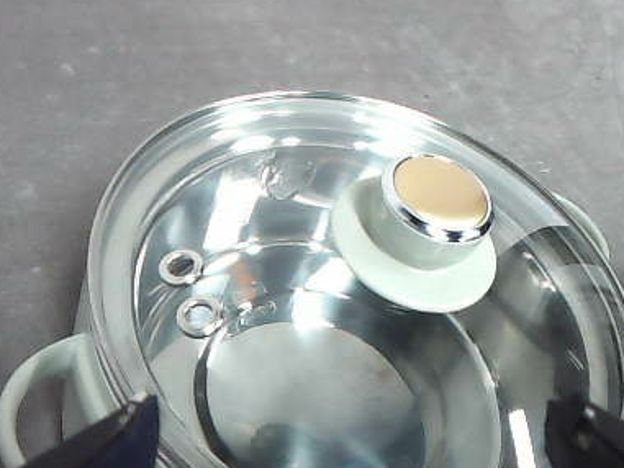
the lid seen at [312, 347] z-depth: 38.1 centimeters.
the spot at [310, 136] z-depth: 37.2 centimeters.
the spot at [13, 187] z-depth: 47.4 centimeters.
the spot at [64, 342] z-depth: 27.5 centimeters.
the spot at [128, 184] z-depth: 31.2 centimeters.
the spot at [511, 123] z-depth: 65.9 centimeters.
